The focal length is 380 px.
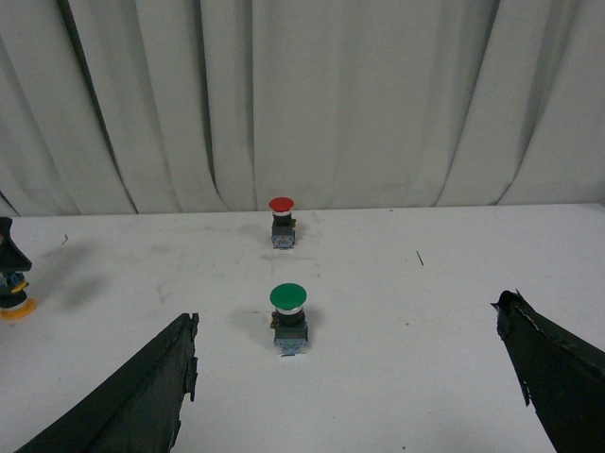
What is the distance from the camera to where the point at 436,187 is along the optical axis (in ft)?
2.20

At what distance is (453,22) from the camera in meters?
0.52

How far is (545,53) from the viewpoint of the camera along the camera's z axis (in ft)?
1.76

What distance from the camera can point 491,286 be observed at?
509 mm

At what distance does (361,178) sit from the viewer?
660mm

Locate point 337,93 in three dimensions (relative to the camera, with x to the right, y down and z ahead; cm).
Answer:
(5.1, -20.8, 56.8)

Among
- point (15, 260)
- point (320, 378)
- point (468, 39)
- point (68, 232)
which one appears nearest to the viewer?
point (320, 378)

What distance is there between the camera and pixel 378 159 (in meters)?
0.64

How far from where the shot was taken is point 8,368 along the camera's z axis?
412 millimetres

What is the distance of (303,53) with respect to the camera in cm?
53.2

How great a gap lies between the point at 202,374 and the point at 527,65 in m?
0.60

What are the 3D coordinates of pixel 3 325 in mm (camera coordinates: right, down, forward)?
(-376, 118, 468)

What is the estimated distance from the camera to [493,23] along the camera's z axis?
0.51 metres

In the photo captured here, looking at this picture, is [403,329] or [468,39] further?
[468,39]

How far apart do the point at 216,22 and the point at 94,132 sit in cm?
27.0

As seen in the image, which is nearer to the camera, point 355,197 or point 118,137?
point 118,137

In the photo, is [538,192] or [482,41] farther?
[538,192]

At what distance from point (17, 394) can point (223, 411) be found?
0.22 metres

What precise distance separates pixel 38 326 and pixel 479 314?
549 millimetres

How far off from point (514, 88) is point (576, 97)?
0.10 meters

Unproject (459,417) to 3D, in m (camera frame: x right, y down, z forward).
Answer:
(0.147, 0.175, 0.350)

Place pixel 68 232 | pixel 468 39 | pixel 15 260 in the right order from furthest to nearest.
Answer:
pixel 68 232 > pixel 468 39 > pixel 15 260

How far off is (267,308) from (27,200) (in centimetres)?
51.4
